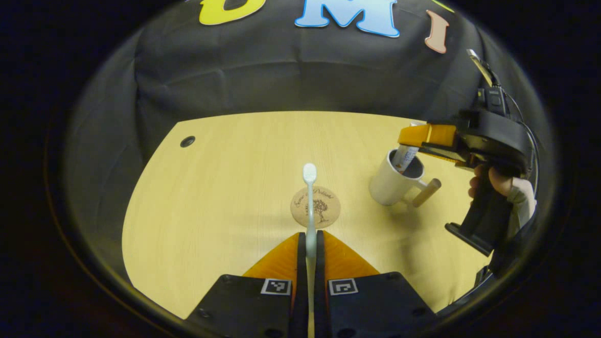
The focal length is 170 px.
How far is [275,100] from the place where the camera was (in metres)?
0.610

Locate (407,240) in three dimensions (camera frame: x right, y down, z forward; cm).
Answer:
(24.3, 19.0, 28.4)

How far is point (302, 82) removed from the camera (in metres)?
0.556

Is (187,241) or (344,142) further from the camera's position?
(344,142)

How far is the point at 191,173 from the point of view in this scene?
0.414 metres

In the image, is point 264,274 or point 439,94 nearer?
point 264,274

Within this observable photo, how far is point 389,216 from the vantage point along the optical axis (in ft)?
1.089

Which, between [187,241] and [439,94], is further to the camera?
[439,94]

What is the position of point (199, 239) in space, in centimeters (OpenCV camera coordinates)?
(-23.5, 18.4, 29.1)

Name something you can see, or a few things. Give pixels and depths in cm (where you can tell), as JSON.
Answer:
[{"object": "toothbrush", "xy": [309, 204]}, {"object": "cup", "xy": [390, 184], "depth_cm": 29.3}, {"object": "pale yellow wood-grain desk", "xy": [224, 194], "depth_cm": 37.4}]

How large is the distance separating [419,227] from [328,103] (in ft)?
2.005

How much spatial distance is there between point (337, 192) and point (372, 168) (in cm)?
13.9

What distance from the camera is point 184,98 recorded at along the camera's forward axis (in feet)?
1.752

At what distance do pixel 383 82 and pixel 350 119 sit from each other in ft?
0.737

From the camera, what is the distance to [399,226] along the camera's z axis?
0.312 meters

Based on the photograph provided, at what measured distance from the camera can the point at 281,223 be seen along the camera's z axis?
1.083 ft

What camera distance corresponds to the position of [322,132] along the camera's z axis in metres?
0.531

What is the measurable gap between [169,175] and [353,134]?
636 millimetres
